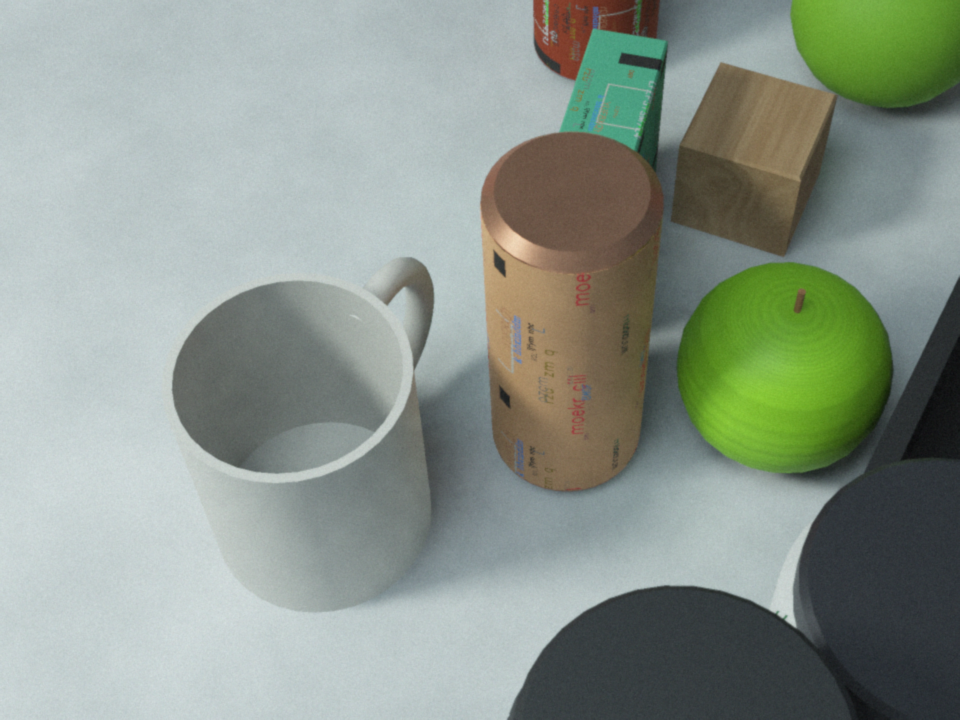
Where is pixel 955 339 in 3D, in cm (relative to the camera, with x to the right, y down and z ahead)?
(14.9, -0.6, 46.2)

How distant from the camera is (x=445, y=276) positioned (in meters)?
0.58

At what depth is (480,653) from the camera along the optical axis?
48.9cm

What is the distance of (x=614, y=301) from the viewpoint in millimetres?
429

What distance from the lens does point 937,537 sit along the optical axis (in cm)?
37.4

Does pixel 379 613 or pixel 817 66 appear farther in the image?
pixel 817 66

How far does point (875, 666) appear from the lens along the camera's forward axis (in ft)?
1.17

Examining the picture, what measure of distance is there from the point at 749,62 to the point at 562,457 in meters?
0.23

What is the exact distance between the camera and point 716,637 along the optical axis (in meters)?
0.33

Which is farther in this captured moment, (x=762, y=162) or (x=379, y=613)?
(x=762, y=162)

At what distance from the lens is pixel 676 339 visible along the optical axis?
1.826 ft

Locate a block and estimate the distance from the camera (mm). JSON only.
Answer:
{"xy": [751, 158], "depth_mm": 544}

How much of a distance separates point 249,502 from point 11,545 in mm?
126

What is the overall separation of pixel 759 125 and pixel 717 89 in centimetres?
2.4

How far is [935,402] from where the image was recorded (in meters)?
0.53

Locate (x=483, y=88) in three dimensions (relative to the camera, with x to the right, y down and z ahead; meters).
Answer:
(0.002, -0.116, 0.633)

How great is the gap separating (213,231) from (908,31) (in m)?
0.28

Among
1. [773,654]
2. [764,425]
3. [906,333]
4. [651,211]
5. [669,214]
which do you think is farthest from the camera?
[669,214]
